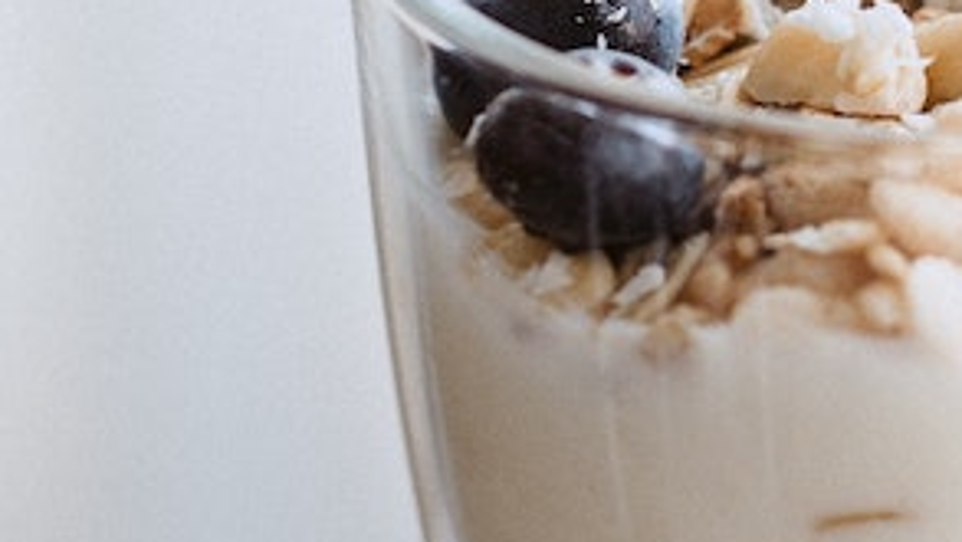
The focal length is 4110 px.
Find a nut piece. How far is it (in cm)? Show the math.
Pixel: (838, 60)
Edge pixels: (746, 60), (920, 60)
Apparent size = 920 − 746 = 174 px
Actual size ≈ 1.1 cm
Distance = focal length × actual size / apparent size = 4110 × 1.1 / 174 = 26.0 cm
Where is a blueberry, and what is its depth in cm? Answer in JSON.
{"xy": [566, 11], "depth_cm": 26.9}
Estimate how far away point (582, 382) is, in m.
0.26
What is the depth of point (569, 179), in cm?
25.6
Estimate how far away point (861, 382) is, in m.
0.25
